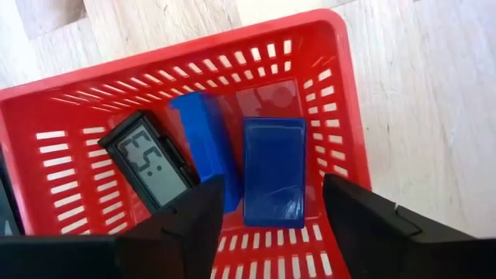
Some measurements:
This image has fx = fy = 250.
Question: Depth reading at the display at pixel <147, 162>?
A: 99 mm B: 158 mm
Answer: B

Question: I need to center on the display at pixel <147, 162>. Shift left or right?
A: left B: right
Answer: A

